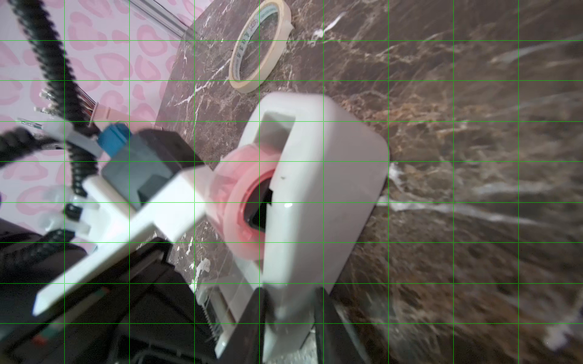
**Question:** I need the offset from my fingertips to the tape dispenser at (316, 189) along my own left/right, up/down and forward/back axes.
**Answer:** right: 0.9 centimeters; up: 5.2 centimeters; forward: 0.4 centimeters

